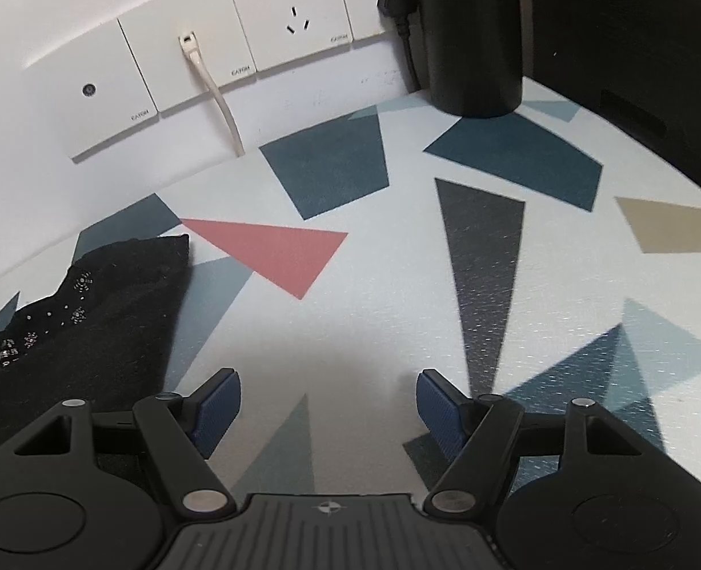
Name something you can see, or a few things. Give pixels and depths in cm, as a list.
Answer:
- black cylinder [469,12]: 24.7 cm
- patterned table [383,298]: 20.8 cm
- garment [57,355]: 19.8 cm
- black box [669,68]: 21.1 cm

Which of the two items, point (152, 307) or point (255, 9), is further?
point (255, 9)

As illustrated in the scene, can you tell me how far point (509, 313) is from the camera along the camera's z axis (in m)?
0.188

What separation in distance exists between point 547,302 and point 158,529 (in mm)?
186

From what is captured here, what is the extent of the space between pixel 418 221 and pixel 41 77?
289 millimetres

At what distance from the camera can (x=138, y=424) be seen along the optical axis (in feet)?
0.257

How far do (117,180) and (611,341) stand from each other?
35.6 centimetres

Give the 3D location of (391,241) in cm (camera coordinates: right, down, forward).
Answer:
(2.2, -2.4, 23.2)

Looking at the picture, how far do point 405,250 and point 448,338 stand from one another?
5.9cm

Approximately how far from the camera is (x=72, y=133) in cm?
26.1

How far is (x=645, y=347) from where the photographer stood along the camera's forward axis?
0.527 ft

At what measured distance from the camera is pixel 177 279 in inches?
8.88

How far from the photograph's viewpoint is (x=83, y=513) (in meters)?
0.047

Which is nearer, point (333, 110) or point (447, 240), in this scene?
point (447, 240)

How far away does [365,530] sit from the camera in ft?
0.170

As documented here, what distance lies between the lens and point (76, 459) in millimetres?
60

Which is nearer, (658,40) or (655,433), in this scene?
(655,433)

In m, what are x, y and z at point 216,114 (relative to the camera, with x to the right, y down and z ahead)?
(-0.104, -0.134, 0.304)
